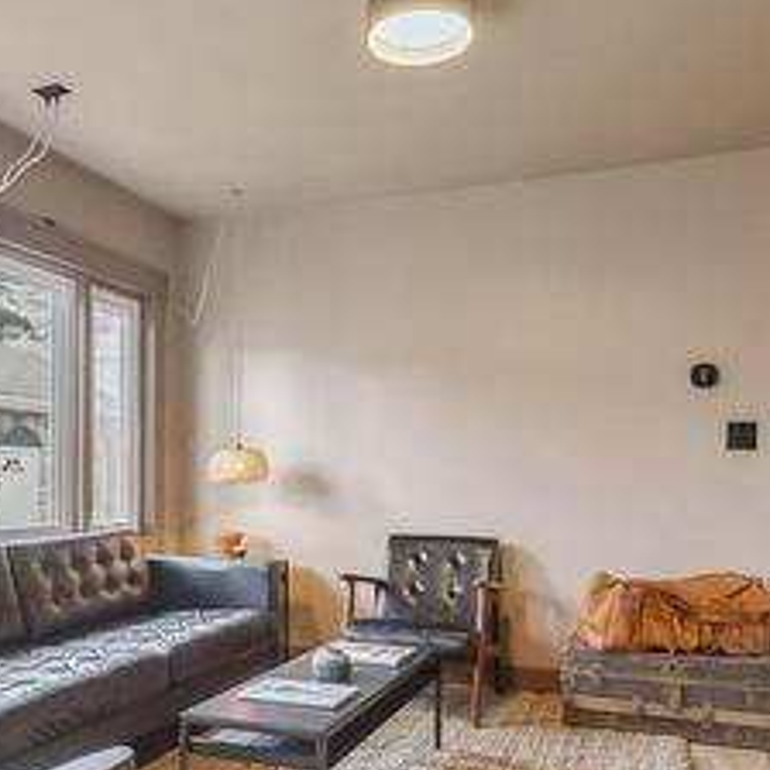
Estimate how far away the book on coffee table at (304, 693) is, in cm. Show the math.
Edges: (240, 687), (353, 698)
True size ≈ 34.9 cm
Size in pixels = √((353 − 240)² + (698 − 687)²) = 114 px
Focal length ≈ 830 px
Distance = focal length × true size / size in pixels = 830 × 34.9 / 114 = 254.1 cm
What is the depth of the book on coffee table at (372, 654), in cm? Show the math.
Edges: (330, 647), (415, 653)
True size ≈ 31.3 cm
Size in pixels = √((415 − 330)² + (653 − 647)²) = 85 px
Distance = focal length × true size / size in pixels = 830 × 31.3 / 85 = 305.6 cm
